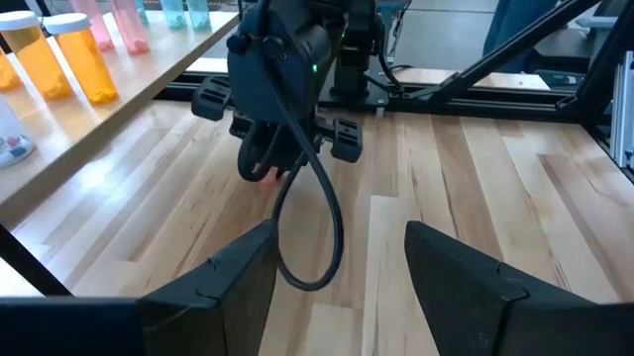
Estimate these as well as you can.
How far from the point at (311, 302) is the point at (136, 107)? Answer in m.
around 0.231 meters

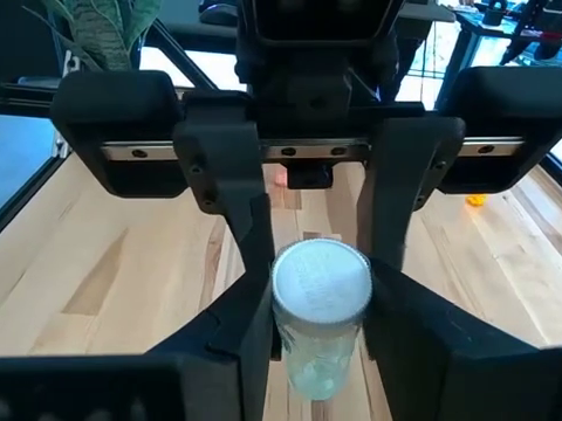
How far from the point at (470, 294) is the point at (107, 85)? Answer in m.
around 0.376 meters

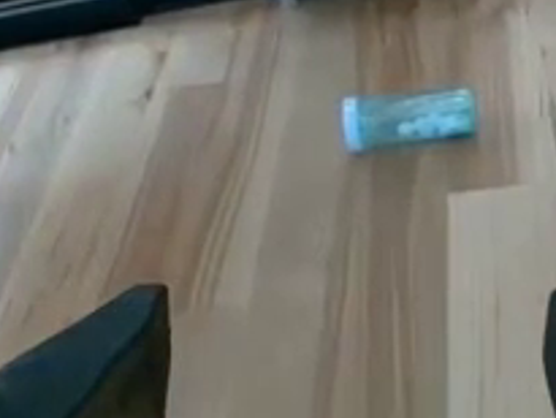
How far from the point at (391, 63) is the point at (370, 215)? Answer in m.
around 0.118 meters

